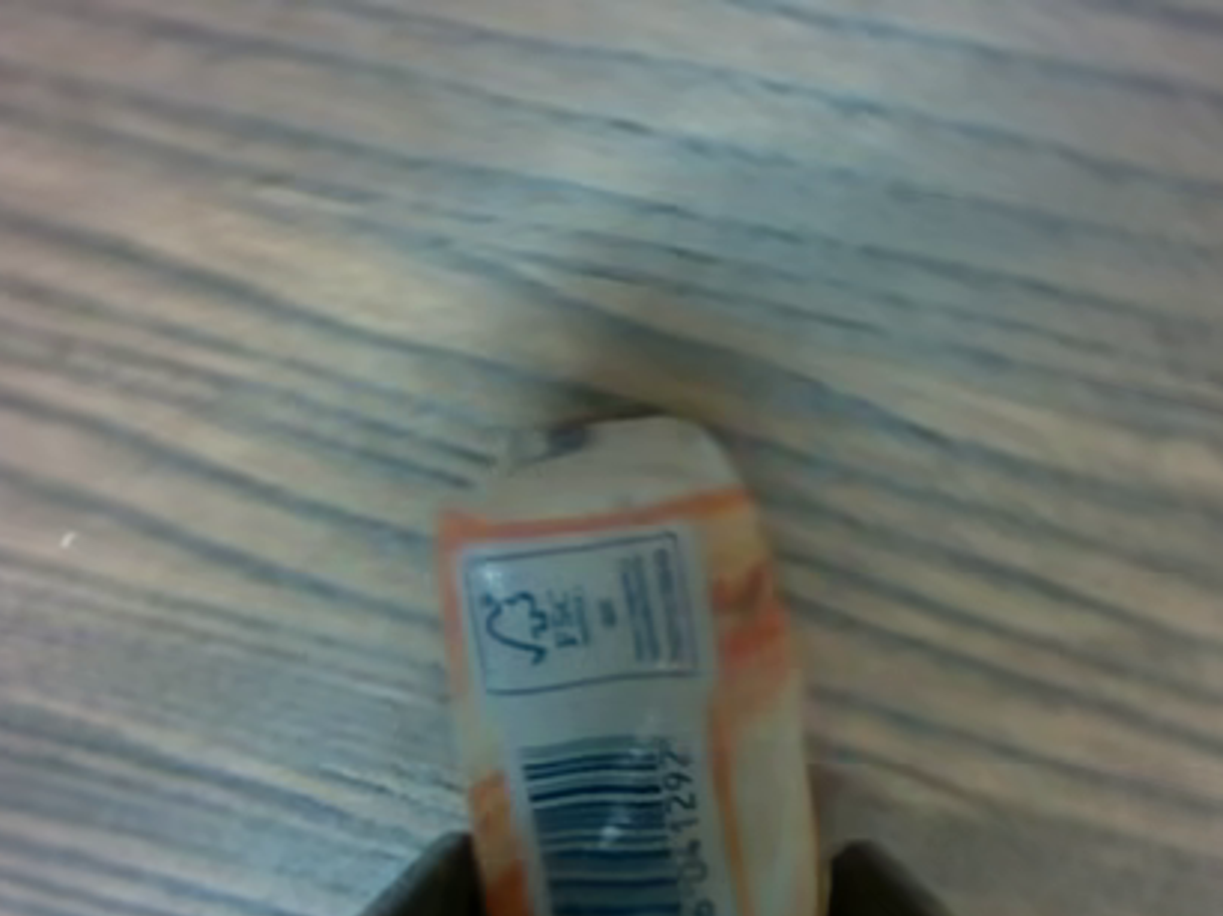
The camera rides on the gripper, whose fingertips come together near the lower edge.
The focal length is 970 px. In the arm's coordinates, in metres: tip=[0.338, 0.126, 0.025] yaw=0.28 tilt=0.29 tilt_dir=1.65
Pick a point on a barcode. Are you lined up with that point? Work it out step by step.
Barcode: pixel (607, 786)
Where the gripper would land: (666, 888)
Gap right in the picture: about -0.006 m
Gap up in the picture: about 0.017 m
Picture right, in the arm's axes = (cos(yaw), sin(yaw)) = (cos(0.28), sin(0.28)) = (0.961, 0.276)
Picture up, in the arm's axes = (-sin(yaw), cos(yaw)) = (-0.276, 0.961)
Move = gap right * picture right + gap up * picture up = -0.006 * (0.961, 0.276) + 0.017 * (-0.276, 0.961) = (-0.010, 0.015) m
Target = tip + move = (0.338, 0.126) + (-0.010, 0.015) = (0.328, 0.141) m
Length of the move = sqrt((-0.010)^2 + 0.015^2) = 0.018 m
Lined up (within 0.02 m)? 0.018 < 0.02, so yes
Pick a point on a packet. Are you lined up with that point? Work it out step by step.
Packet: pixel (627, 681)
Where the gripper would land: (666, 888)
Gap right in the picture: about -0.004 m
Gap up in the picture: about 0.026 m
Picture right, in the arm's axes = (cos(yaw), sin(yaw)) = (cos(0.28), sin(0.28)) = (0.961, 0.276)
Picture up, in the arm's axes = (-sin(yaw), cos(yaw)) = (-0.276, 0.961)
Move = gap right * picture right + gap up * picture up = -0.004 * (0.961, 0.276) + 0.026 * (-0.276, 0.961) = (-0.011, 0.024) m
Target = tip + move = (0.338, 0.126) + (-0.011, 0.024) = (0.327, 0.150) m
Length of the move = sqrt((-0.011)^2 + 0.024^2) = 0.026 m
Lined up (within 0.02 m)? 0.026 >= 0.02, so no
